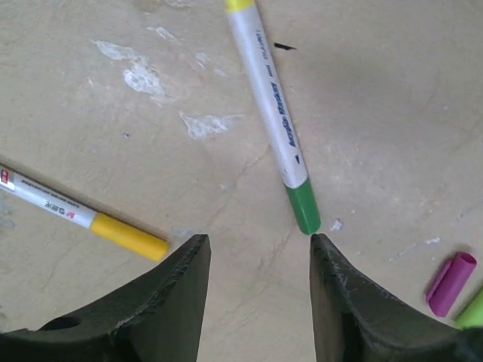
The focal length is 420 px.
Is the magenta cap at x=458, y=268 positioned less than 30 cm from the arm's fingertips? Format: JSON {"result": true}
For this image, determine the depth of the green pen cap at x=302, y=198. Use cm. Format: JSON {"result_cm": 21.0}
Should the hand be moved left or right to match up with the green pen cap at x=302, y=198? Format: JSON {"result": "right"}
